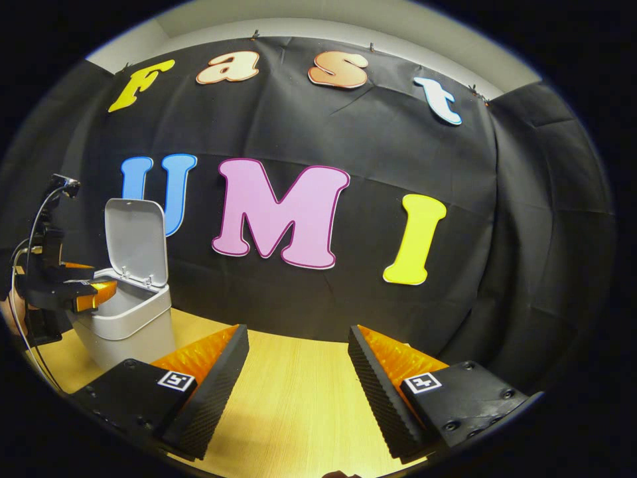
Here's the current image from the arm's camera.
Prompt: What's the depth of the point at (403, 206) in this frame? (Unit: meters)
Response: 0.557 m

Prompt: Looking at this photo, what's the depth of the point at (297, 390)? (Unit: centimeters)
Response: 40.4 cm

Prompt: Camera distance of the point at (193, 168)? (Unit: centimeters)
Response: 49.6 cm

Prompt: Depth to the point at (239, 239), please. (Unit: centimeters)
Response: 54.1 cm

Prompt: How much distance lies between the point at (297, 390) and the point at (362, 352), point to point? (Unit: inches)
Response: 18.6 in

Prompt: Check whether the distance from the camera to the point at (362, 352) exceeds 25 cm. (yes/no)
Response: no

